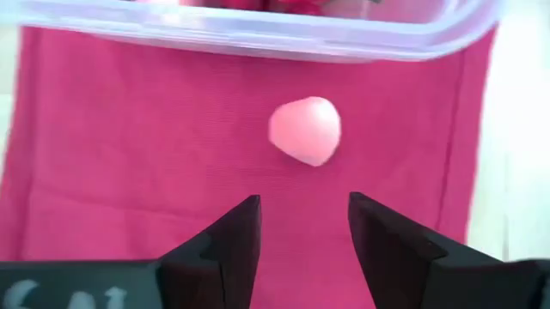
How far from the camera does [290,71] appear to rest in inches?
5.49

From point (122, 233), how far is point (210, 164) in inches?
2.37

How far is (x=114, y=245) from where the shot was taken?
14.6 centimetres

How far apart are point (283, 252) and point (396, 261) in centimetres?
7.8

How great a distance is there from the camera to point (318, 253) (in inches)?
5.48

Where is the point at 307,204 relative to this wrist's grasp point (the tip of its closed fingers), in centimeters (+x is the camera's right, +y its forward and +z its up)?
(0.5, 3.0, -0.5)

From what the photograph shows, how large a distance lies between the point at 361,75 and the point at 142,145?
117mm

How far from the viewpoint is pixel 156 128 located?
0.143 m

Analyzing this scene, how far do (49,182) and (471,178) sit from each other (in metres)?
0.217

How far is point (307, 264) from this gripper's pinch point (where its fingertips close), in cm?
4.7

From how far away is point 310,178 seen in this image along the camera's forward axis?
13.9cm

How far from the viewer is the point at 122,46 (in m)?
0.144

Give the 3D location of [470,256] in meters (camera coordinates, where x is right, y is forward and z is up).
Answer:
(0.041, 0.059, -0.021)

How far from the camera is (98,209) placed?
0.146 m

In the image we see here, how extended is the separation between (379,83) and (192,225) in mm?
118

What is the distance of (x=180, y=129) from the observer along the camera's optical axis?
0.143 meters

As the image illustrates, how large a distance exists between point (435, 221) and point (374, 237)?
0.239 ft

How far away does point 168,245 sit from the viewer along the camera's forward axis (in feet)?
0.472

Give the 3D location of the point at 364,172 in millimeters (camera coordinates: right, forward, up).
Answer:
(43, 137, -8)

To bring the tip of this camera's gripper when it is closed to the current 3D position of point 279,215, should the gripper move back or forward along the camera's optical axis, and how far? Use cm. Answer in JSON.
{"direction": "forward", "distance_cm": 3.1}

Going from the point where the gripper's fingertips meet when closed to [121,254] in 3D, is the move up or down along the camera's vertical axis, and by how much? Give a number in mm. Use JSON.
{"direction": "down", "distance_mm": 33}

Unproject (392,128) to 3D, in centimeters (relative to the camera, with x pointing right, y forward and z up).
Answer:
(5.6, 13.7, 1.4)
